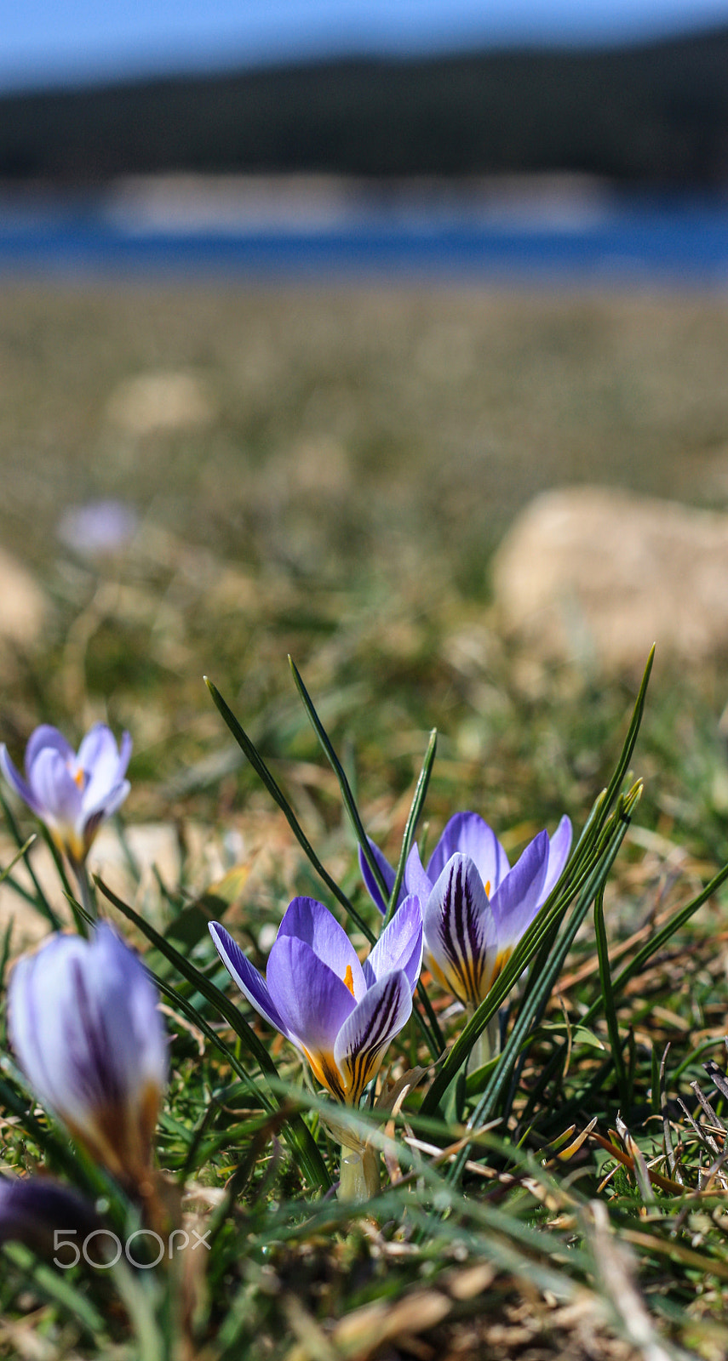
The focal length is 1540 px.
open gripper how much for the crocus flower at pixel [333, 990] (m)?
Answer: 0.038 meters
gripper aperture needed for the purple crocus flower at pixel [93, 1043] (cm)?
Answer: 2.2 centimeters
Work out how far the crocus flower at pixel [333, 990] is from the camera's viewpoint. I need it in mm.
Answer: 268 millimeters
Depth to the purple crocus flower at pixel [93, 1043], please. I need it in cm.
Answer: 23.7 centimeters
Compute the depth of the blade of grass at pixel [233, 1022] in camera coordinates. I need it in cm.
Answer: 28.9 centimeters
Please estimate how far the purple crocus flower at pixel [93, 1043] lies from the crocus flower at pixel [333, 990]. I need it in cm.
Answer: 4.8 centimeters
